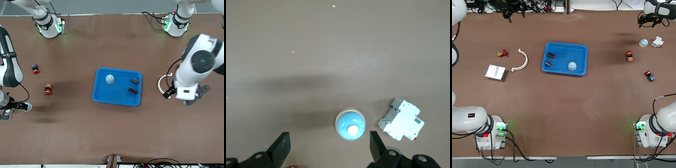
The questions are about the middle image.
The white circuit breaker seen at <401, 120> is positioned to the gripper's right.
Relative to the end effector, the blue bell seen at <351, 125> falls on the right.
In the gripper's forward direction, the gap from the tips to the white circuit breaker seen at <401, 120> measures 104 mm.
